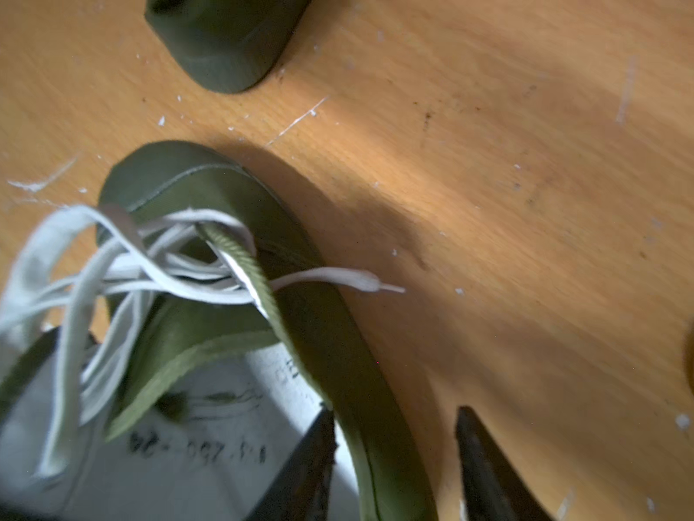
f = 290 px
The shoe @ x=225, y=38, left of the hand or right of it? Tell me briefly.
Left, I think.
the depth at the shoe @ x=225, y=38? Tell me briefly.
18.3 cm, roughly.
